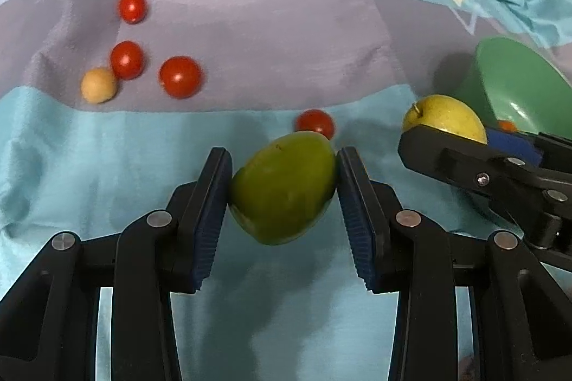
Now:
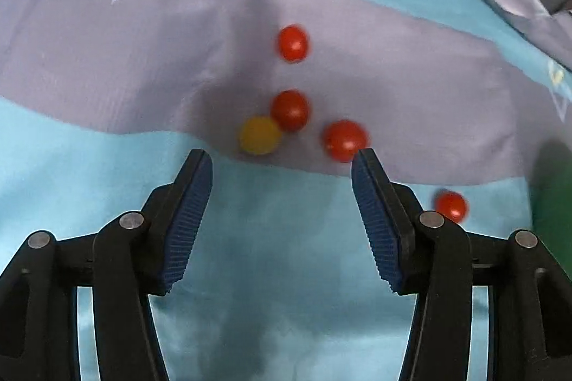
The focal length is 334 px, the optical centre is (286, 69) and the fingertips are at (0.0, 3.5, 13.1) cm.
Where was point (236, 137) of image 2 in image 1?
[79, 91]
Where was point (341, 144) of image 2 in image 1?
[170, 79]
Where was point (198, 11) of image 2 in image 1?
out of view
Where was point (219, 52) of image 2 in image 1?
[59, 23]
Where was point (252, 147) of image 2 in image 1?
[93, 97]
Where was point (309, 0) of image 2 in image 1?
out of view
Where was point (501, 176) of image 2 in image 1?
[377, 87]
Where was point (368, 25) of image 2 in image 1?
out of view
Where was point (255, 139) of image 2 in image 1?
[94, 89]
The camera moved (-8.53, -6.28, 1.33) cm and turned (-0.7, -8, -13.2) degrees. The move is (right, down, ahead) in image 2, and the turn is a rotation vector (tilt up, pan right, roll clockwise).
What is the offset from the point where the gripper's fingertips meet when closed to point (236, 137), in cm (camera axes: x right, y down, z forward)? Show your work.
In image 1: (79, 91)
Lens distortion: too large to triangulate
Depth by eye ≈ 21.6 cm
Right of the camera = (x - centre x) × depth / focal length = (236 - 286) × 21.6 / 334 = -3.2 cm
Down from the camera = (y - centre y) × depth / focal length = (137 - 69) × 21.6 / 334 = 4.4 cm
Offset = (right, down, depth) - fingertips = (-3.2, 4.4, 21.6) - (0.0, 3.5, 13.1) = (-3.2, 0.9, 8.5) cm
Between the fingers? no
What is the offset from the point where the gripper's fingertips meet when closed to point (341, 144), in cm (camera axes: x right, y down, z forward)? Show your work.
In image 1: (170, 79)
Lens distortion: small
Without the rotation = (170, 79) rotated by (0.7, 8, 13.2) degrees = (221, 54)
Disparity in x = 221 - 341 = -120 px
Pixels from centre = 221 - 286 = -65 px
Depth = (focal length × move right - pixels from centre × move ahead) / disparity = (334 × (-8.53) - (-65) × 1.33) / (-120) = (-2849.02 - (-86.45)) / (-120) = -2762.57 / (-120) = 23.0 cm
Right of the camera ≈ 3.9 cm
Down from the camera ≈ 5.3 cm
Offset = (right, down, depth) - fingertips = (3.9, 5.3, 23.0) - (0.0, 3.5, 13.1) = (3.9, 1.8, 9.9) cm
Between the fingers? no
